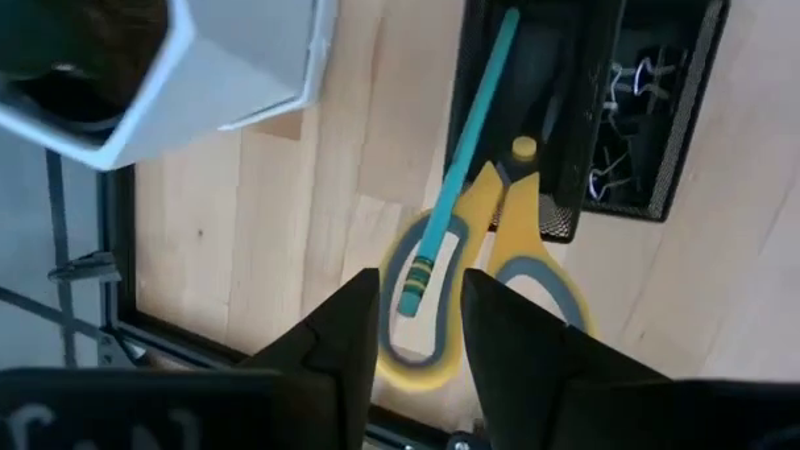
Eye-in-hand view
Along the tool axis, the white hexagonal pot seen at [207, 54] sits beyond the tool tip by 7.7 centimetres.
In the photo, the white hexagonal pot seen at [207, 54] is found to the left of the gripper.
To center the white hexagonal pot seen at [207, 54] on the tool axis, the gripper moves 7.7 centimetres to the left and 5.8 centimetres up.
